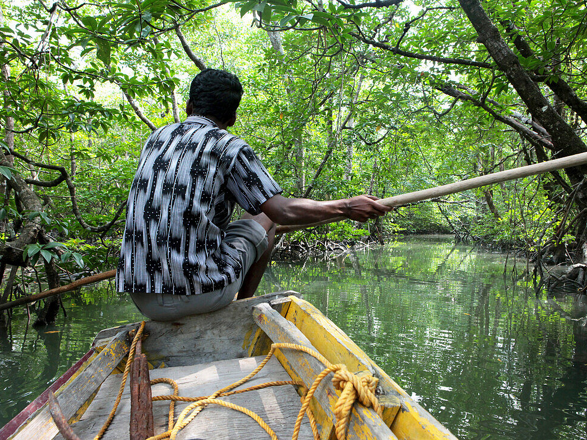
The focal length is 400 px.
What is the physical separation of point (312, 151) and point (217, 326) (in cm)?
777

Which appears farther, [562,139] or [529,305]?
[529,305]

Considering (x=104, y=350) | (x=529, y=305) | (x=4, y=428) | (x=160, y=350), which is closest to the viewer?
(x=4, y=428)

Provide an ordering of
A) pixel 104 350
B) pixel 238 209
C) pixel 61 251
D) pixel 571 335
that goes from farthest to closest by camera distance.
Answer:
pixel 238 209 > pixel 571 335 > pixel 61 251 > pixel 104 350

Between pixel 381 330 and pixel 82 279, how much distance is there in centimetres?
318

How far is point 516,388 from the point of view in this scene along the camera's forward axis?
3088 millimetres

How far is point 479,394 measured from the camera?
2.97m

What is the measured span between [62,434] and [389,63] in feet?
16.1

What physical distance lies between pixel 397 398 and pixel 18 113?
388 cm

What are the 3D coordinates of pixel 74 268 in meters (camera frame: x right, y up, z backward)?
(-3.07, -0.67, -5.63)

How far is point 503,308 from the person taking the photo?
18.5ft

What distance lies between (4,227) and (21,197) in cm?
179

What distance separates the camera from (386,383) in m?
1.09

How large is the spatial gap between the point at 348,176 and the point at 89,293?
6.28m

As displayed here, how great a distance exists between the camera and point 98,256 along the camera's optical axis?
503cm

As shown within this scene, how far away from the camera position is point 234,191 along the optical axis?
1.64 m

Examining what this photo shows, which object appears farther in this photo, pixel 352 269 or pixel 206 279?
pixel 352 269

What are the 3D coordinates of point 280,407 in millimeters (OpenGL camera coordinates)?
(-42, -622, -1327)

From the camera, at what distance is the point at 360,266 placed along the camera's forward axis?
1042 centimetres

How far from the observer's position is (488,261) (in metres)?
11.4

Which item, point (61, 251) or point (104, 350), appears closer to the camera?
point (104, 350)

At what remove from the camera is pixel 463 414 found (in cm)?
269

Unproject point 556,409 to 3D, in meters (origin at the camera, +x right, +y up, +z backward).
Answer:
(1.84, -1.33, -2.80)
